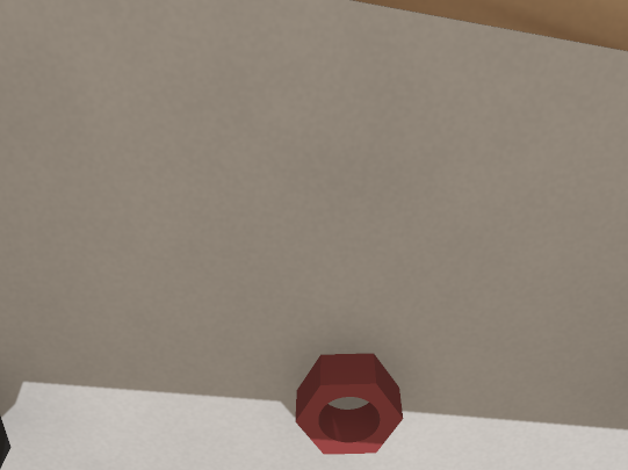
How far am I from the nut located at (353,423), measured at the fingertips, in millimetres? Answer: 4 millimetres.
